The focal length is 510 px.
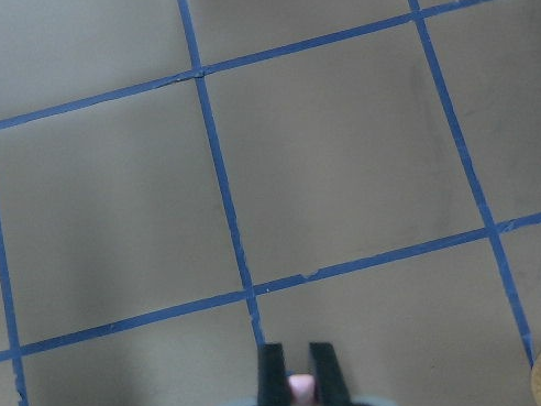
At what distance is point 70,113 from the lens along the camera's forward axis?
1.783ft

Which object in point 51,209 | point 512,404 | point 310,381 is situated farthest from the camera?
point 51,209

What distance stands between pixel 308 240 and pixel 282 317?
80 millimetres

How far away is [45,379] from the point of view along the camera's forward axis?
1.646 feet

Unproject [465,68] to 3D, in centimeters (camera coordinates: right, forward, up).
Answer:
(20.4, 53.2, 14.1)

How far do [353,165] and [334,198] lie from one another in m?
0.039

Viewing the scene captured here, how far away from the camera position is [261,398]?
0.416 ft

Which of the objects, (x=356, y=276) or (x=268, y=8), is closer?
(x=356, y=276)

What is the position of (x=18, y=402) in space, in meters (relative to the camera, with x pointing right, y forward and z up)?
(-0.248, 0.499, -0.196)

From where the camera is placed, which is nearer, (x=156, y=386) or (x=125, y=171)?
(x=156, y=386)

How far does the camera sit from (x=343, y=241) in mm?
510

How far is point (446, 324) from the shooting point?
0.493m

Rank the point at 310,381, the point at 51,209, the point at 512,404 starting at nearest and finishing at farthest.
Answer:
the point at 310,381, the point at 512,404, the point at 51,209

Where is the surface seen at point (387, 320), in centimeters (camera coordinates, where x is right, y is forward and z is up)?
(11.3, 49.6, -11.3)

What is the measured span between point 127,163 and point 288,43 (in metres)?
0.215

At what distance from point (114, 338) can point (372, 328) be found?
0.829 ft

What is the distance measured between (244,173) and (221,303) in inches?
5.24

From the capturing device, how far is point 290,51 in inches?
21.40

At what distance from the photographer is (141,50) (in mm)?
552

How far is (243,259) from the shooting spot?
511mm

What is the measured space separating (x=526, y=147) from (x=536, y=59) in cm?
9.6

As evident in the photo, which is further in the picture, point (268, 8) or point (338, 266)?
point (268, 8)

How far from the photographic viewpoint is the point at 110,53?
0.552 meters
